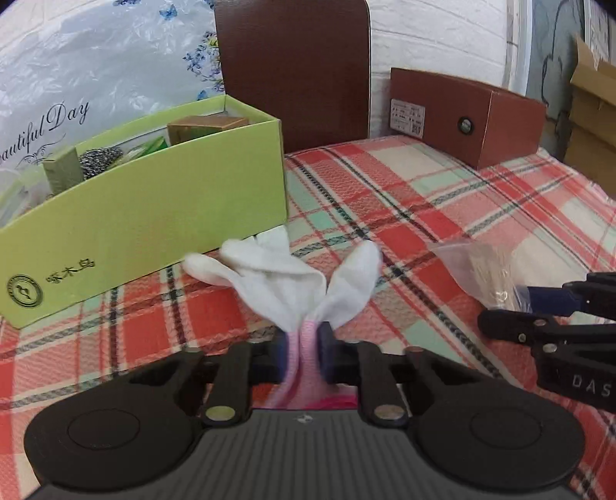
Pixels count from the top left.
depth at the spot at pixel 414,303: 18cm
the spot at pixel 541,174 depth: 34cm
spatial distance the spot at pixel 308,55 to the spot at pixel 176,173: 25cm
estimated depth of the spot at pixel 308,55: 29cm
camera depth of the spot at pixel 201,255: 19cm
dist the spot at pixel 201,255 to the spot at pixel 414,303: 15cm
